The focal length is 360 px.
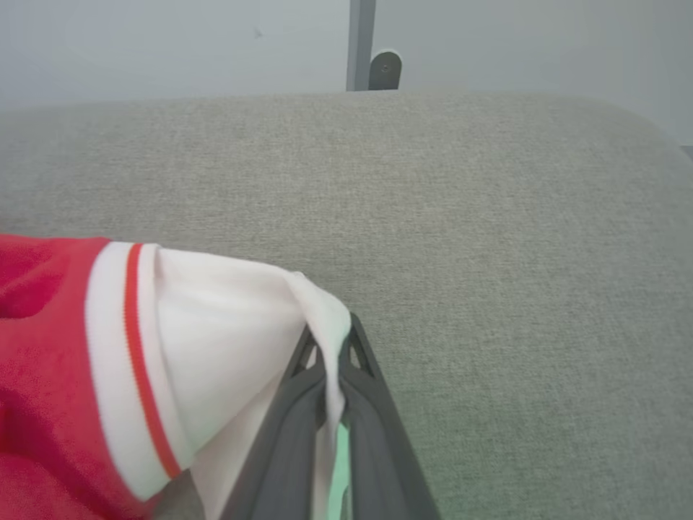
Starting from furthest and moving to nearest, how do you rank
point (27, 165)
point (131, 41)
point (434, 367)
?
point (131, 41), point (27, 165), point (434, 367)

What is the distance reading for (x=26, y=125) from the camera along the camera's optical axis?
9.20 inches

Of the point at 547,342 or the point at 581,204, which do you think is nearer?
the point at 547,342

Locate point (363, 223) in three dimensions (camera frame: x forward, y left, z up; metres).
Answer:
(0.197, -0.009, 0.020)

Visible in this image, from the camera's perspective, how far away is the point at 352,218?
19.8 centimetres

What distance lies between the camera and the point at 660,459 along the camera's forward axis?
15.3 cm

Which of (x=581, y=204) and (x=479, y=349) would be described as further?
(x=581, y=204)

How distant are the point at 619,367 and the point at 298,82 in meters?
0.414

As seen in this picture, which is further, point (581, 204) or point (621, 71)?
point (621, 71)

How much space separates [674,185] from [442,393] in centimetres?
22.7

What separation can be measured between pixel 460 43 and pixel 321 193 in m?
0.399

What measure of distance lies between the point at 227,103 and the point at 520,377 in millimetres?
251

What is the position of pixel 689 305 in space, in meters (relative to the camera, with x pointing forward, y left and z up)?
(0.193, -0.181, -0.024)

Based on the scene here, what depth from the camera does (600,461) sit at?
0.491 ft

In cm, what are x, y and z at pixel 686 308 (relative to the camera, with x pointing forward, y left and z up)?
(19.3, -17.9, -2.5)

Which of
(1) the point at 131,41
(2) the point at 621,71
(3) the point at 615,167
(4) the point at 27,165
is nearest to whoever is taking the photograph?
(4) the point at 27,165

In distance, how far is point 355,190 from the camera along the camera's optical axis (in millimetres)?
210

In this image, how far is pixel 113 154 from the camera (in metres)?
0.216

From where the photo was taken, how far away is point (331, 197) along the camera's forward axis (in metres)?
0.206

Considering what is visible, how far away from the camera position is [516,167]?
0.234 m

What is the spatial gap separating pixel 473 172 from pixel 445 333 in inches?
4.34

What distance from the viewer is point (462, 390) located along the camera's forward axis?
0.516ft

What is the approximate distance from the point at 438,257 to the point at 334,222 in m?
0.058
